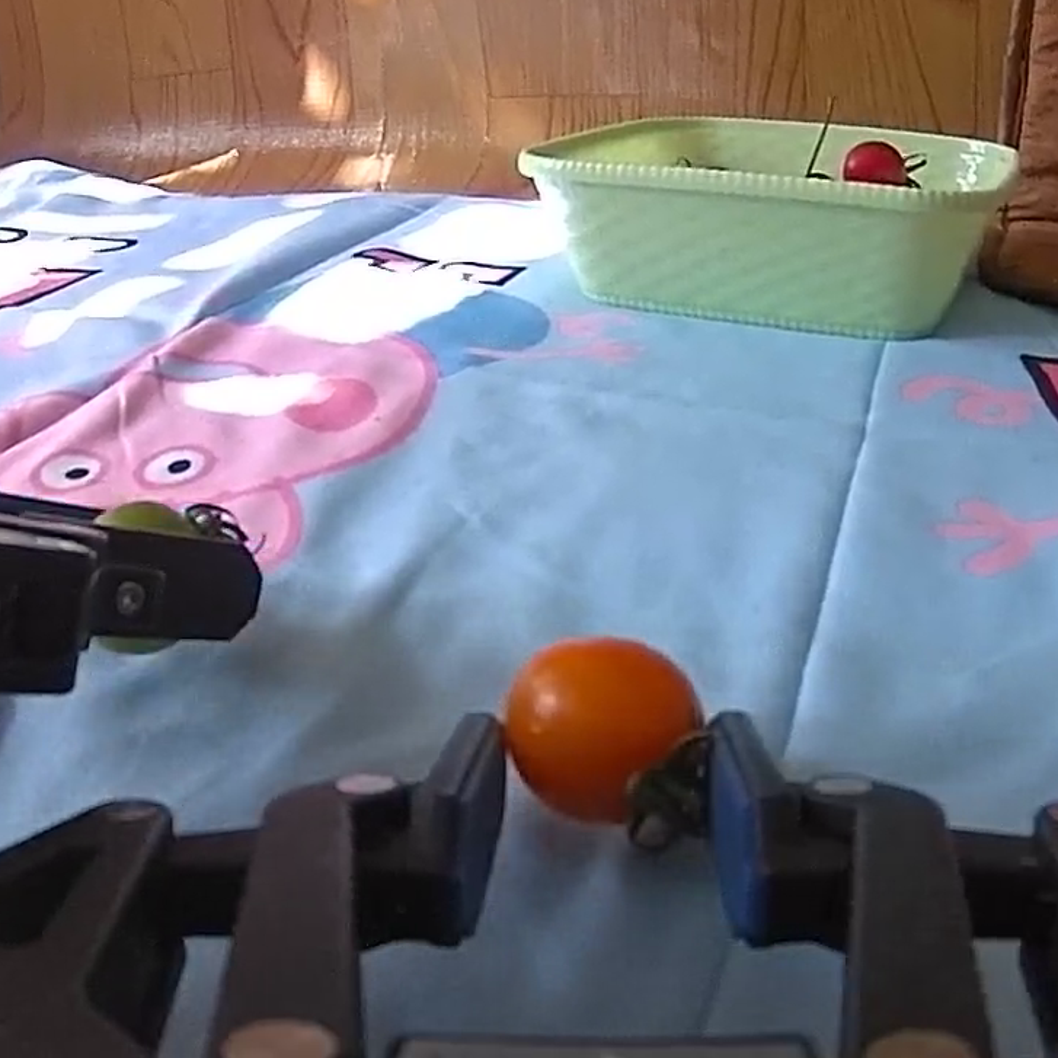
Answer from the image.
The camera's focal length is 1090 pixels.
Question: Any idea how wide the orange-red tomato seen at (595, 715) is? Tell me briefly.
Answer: Around 2.2 centimeters across.

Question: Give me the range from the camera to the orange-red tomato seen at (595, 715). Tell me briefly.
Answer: Around 13.9 centimeters.

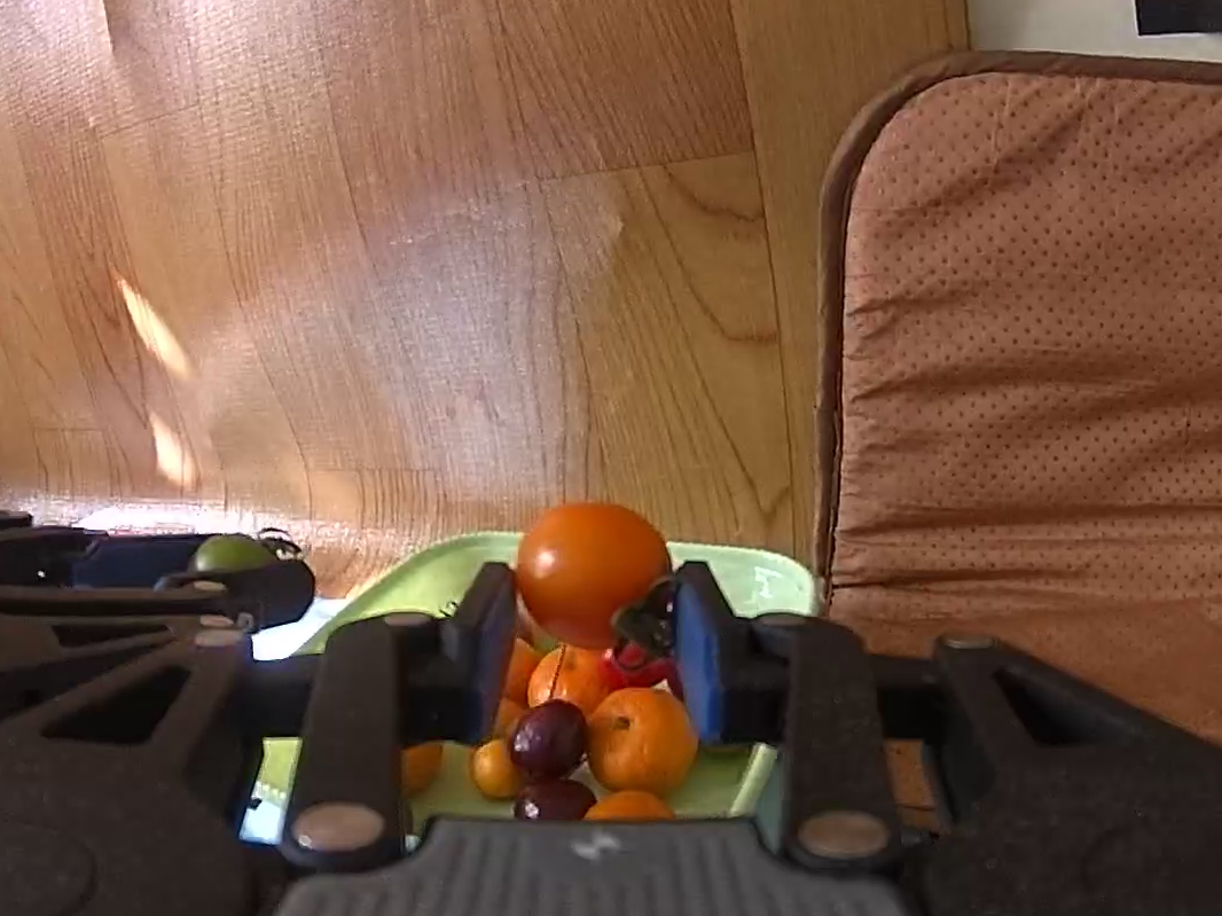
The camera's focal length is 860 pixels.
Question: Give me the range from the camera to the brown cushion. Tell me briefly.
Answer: Around 28.3 centimeters.

